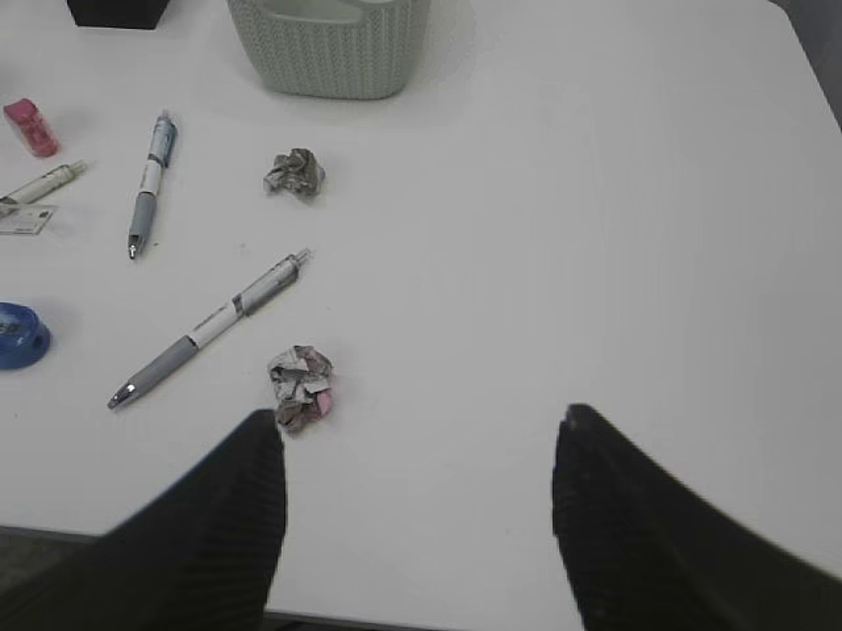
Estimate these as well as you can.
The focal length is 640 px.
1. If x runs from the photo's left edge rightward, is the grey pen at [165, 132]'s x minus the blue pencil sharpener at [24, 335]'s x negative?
no
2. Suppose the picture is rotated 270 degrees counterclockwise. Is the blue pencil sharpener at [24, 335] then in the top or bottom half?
top
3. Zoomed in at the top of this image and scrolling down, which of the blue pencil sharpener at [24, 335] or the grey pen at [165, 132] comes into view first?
the grey pen
